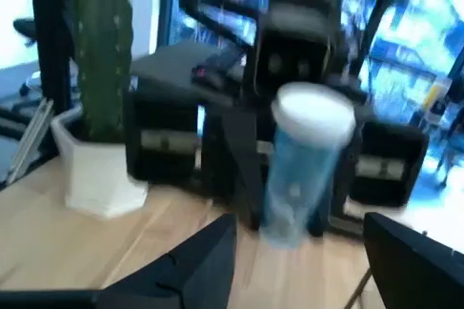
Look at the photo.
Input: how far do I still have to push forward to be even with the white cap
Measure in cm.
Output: 0.7 cm
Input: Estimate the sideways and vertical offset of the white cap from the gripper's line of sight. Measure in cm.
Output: Right: 0.2 cm, up: 3.9 cm
